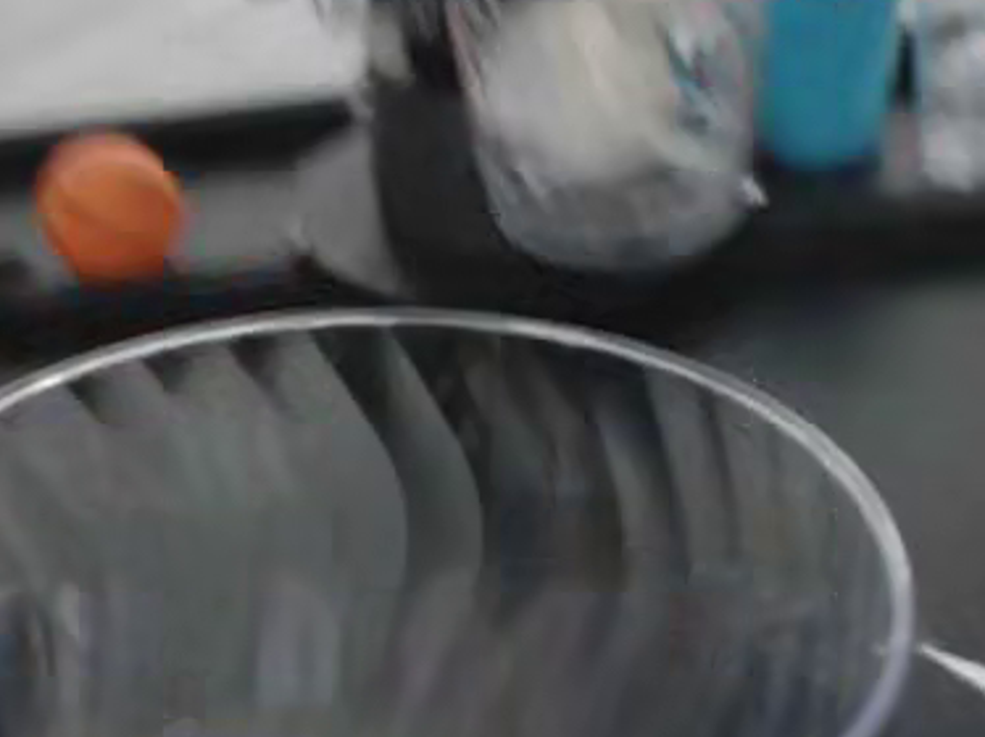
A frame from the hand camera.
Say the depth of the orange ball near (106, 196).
About 73.1 centimeters from the camera.
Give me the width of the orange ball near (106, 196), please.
The orange ball near (106, 196): about 6.5 centimeters.
